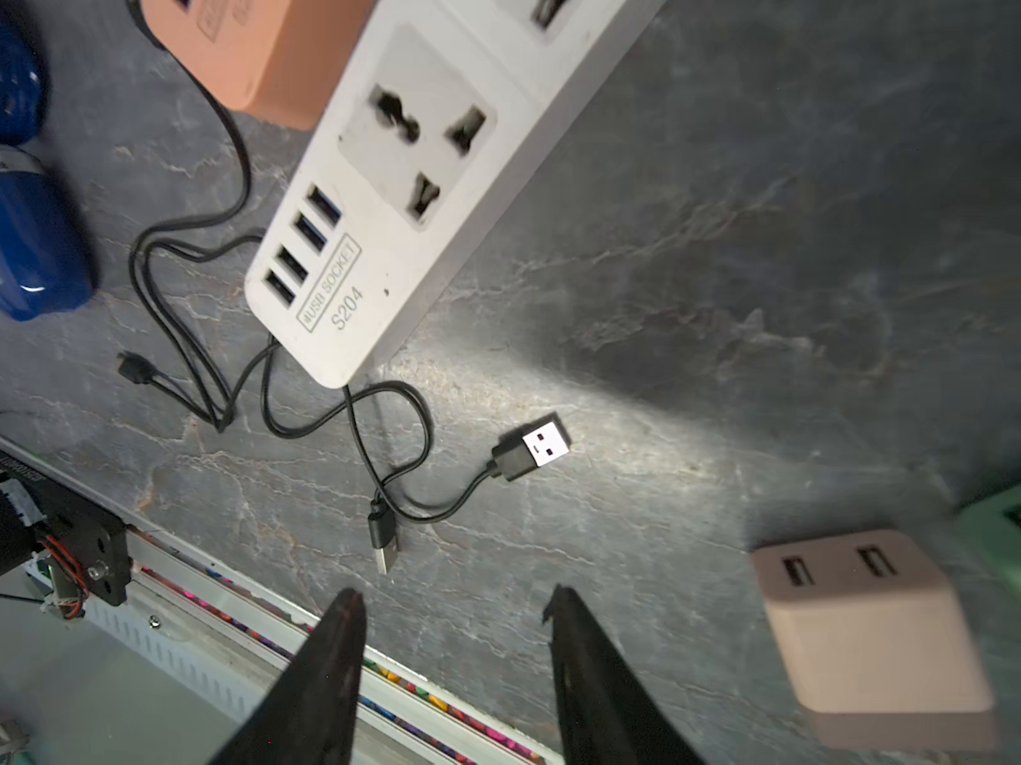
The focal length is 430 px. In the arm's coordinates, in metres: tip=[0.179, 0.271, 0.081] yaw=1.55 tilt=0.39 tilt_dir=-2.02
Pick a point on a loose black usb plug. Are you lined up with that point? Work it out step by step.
Loose black usb plug: pixel (534, 447)
Spot straight below the gripper: (522, 463)
Error right in the picture ≈ 0.003 m
Error up in the picture ≈ 0.007 m
Picture right, in the arm's axes = (cos(yaw), sin(yaw)) = (cos(1.55), sin(1.55)) = (0.021, 1.000)
Picture up, in the arm's axes = (-sin(yaw), cos(yaw)) = (-1.000, 0.021)
Move = error right · picture right + error up · picture up = 0.003 · (0.021, 1.000) + 0.007 · (-1.000, 0.021) = (-0.007, 0.003) m
Target = tip + move = (0.179, 0.271) + (-0.007, 0.003) = (0.172, 0.274) m
Length of the move = √((-0.007)² + 0.003²) = 0.008 m
Lined up (within 0.02 m)? 0.008 < 0.02, so yes
